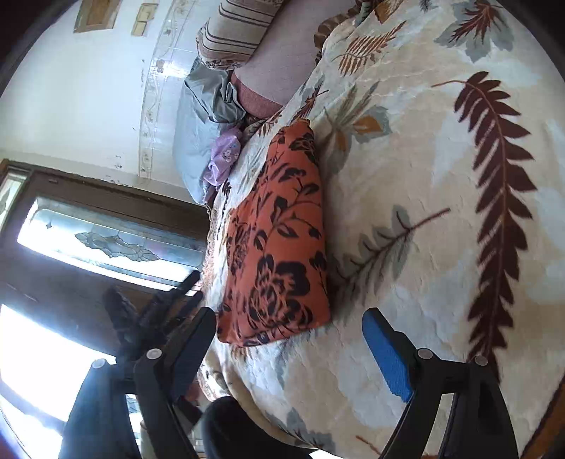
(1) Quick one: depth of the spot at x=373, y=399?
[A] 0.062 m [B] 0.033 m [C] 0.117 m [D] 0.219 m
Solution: C
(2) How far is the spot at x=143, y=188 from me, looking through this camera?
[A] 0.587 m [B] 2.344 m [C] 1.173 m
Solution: C
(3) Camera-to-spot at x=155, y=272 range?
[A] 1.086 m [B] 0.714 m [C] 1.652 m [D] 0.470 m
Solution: A
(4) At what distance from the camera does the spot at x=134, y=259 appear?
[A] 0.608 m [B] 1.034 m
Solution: B
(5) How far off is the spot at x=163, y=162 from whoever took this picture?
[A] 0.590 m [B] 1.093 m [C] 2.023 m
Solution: B
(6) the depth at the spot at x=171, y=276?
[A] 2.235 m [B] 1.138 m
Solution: B
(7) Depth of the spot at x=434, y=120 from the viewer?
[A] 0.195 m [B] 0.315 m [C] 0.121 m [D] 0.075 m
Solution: C
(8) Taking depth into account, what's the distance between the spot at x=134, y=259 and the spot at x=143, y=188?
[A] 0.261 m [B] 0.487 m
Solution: B
